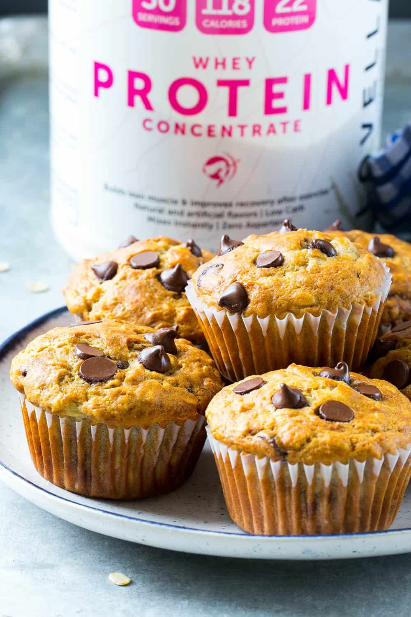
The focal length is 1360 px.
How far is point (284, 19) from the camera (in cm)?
57.8
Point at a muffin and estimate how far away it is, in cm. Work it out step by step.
Pixel: (114, 407)
Edges: (14, 386), (204, 421)
Size in pixels = √((204 − 14)² + (421 − 386)²) = 193 px
True size ≈ 6.5 cm
Depth = focal length × true size ÷ size in pixels = 1360 × 6.5 ÷ 193 = 45.8 cm
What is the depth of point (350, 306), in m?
0.463
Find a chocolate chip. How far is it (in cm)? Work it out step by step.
Pixel: (97, 369)
Edges: (78, 371), (116, 367)
Size in pixels = √((116 − 78)² + (371 − 367)²) = 38 px
True size ≈ 1.3 cm
Depth = focal length × true size ÷ size in pixels = 1360 × 1.3 ÷ 38 = 46.5 cm
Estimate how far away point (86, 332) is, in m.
0.471
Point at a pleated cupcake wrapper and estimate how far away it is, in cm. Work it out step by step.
Pixel: (289, 336)
Edges: (207, 342), (377, 329)
Size in pixels = √((377 − 207)² + (342 − 329)²) = 170 px
True size ≈ 6.0 cm
Depth = focal length × true size ÷ size in pixels = 1360 × 6.0 ÷ 170 = 48.0 cm
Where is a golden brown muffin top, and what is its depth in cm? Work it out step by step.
Pixel: (127, 379)
Edges: (12, 366), (221, 383)
Size in pixels = √((221 − 12)² + (383 − 366)²) = 210 px
True size ≈ 7.0 cm
Depth = focal length × true size ÷ size in pixels = 1360 × 7.0 ÷ 210 = 45.3 cm
